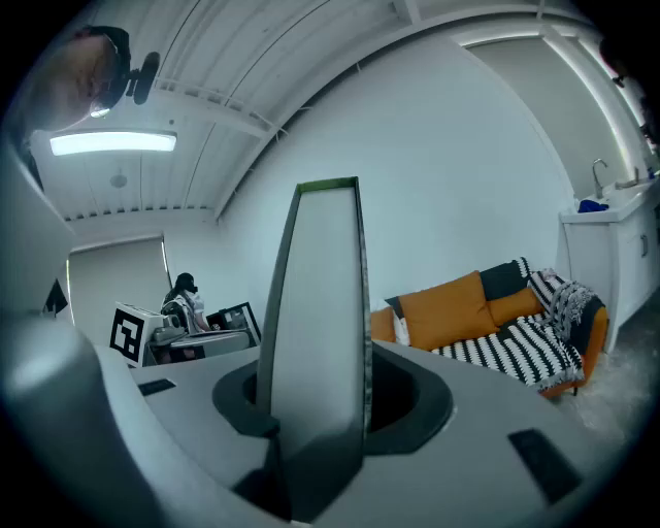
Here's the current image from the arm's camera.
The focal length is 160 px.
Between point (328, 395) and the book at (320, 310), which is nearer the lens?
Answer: point (328, 395)
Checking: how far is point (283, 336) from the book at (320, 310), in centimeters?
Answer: around 2.6 centimeters
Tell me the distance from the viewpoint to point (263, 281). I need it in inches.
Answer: around 79.1 inches
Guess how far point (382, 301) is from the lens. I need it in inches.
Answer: around 44.1 inches
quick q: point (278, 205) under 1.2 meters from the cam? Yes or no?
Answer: no
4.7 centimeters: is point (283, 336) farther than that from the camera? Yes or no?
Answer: yes
